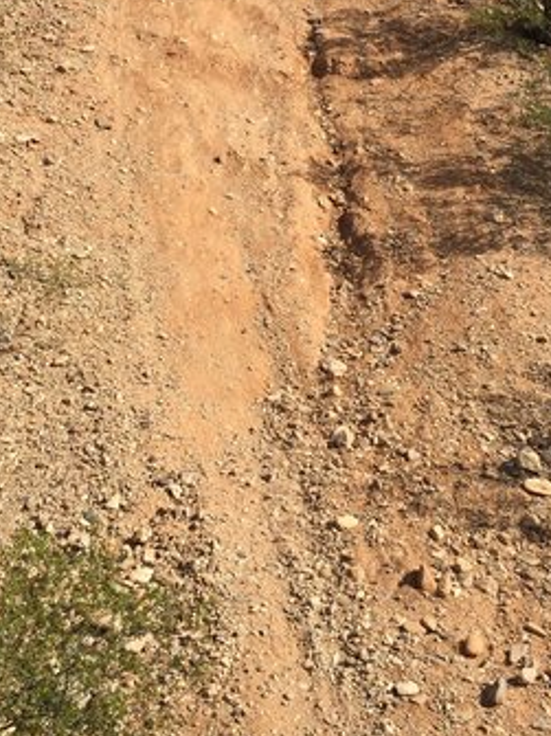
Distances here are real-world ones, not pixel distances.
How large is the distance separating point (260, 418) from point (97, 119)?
3362 millimetres

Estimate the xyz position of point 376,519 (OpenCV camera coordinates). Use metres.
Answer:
(0.55, 0.81, 5.53)

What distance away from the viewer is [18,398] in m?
6.07

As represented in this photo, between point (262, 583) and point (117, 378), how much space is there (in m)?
1.75

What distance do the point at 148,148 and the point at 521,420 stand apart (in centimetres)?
396

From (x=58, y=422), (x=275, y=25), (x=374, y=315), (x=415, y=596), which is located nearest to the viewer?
(x=415, y=596)

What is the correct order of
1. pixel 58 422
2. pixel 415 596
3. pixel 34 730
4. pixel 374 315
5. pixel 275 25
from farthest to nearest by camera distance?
pixel 275 25 → pixel 374 315 → pixel 58 422 → pixel 415 596 → pixel 34 730

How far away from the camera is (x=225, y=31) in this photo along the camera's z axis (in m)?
10.0

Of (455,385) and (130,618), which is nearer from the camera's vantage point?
(130,618)

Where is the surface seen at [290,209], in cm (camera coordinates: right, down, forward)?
(12, -127, 803)

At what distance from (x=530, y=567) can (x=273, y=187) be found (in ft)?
13.8

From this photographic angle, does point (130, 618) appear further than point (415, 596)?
No

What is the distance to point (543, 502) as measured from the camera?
5.41 m

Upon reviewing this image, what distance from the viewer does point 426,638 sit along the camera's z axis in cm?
482

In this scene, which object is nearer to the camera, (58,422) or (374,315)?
(58,422)

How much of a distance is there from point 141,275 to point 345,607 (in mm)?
2997

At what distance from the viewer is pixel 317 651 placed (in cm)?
484

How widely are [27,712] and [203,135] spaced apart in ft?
19.8

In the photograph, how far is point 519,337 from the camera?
21.3 feet

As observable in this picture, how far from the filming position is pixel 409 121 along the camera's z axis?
902 cm

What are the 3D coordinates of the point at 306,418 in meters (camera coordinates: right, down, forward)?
(0.19, 0.31, 6.35)

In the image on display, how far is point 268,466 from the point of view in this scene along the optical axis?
5975 mm

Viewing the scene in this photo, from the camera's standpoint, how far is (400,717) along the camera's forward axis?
447 cm
